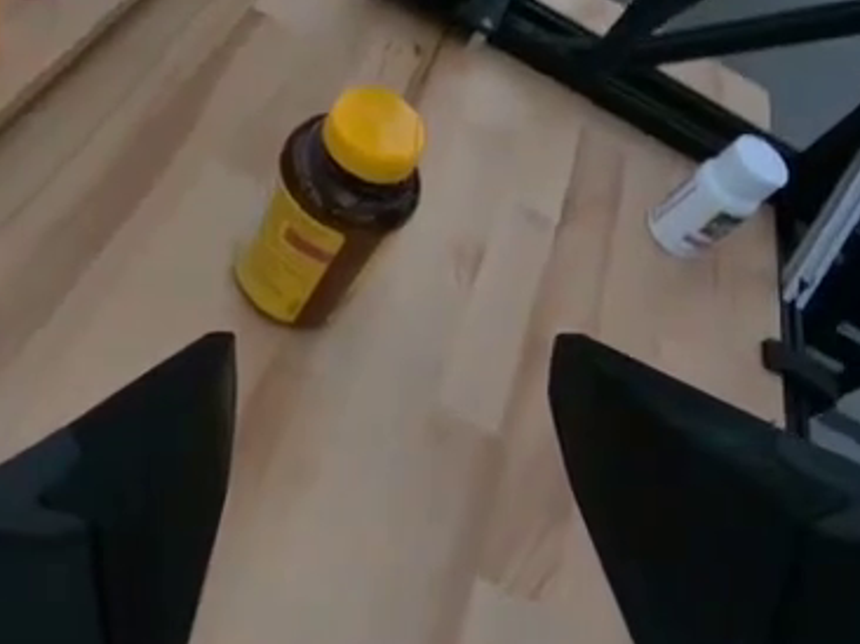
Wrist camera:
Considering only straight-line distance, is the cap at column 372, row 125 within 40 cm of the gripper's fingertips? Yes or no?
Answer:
yes
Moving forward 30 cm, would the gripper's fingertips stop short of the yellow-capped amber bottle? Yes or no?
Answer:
no
